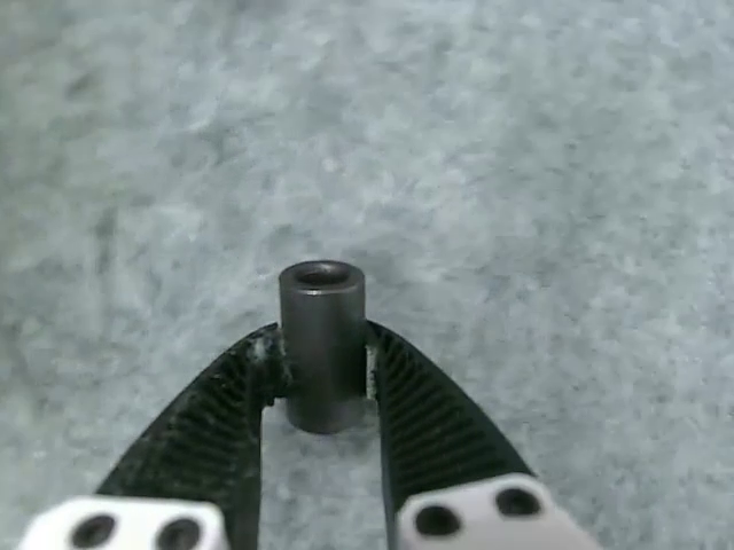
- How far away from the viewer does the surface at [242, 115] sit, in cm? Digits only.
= 13.4
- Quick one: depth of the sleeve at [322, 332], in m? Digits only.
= 0.109
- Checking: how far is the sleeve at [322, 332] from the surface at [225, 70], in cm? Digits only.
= 7.4
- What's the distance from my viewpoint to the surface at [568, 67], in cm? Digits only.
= 16.1
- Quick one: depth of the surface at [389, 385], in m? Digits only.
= 0.104
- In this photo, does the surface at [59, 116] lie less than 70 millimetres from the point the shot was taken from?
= no
